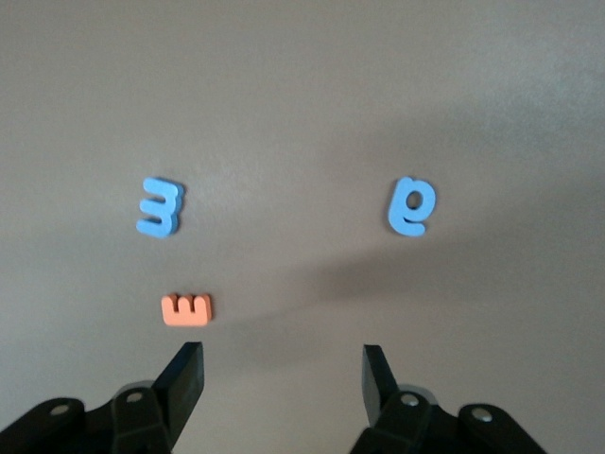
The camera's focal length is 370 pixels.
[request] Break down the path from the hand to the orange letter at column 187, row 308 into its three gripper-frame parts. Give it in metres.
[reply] left 0.069 m, up 0.003 m, forward 0.081 m
